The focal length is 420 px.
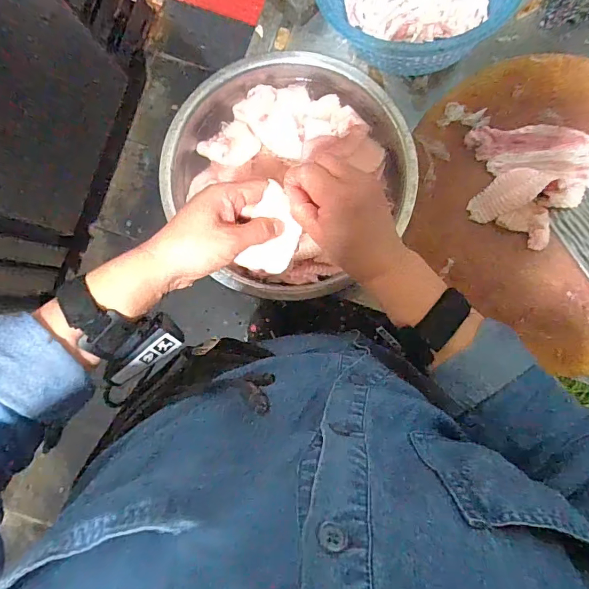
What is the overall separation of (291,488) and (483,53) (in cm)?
64.6

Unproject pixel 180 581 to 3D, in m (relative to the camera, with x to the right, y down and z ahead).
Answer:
(-0.039, 0.098, 0.150)

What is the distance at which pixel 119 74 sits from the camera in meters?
1.158

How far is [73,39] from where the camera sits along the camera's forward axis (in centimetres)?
97.5

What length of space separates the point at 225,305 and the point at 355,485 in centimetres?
119.5

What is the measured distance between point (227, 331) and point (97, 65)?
80.9 centimetres

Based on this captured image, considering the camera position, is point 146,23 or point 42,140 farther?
point 146,23

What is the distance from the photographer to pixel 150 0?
1376 mm

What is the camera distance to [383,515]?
17.1 cm

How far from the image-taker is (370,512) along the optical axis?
6.80 inches

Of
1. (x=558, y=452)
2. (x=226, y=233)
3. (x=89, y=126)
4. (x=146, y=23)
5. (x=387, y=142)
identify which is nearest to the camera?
(x=558, y=452)

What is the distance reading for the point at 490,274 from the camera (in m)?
0.527

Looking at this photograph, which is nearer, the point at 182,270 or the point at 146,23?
the point at 182,270

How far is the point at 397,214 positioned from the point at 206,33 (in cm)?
136.8

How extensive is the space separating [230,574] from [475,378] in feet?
0.775

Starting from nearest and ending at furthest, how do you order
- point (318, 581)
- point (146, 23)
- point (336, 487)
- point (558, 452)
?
point (318, 581)
point (336, 487)
point (558, 452)
point (146, 23)

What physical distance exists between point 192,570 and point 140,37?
156.6 centimetres

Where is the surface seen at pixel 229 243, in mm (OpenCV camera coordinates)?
(-53, -42, 344)

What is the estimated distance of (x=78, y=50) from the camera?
0.998m

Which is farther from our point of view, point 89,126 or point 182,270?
point 89,126

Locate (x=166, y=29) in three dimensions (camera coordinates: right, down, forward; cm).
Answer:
(-43.1, -89.5, 139.1)

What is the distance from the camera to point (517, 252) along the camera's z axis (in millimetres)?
525

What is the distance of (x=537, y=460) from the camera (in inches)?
11.39
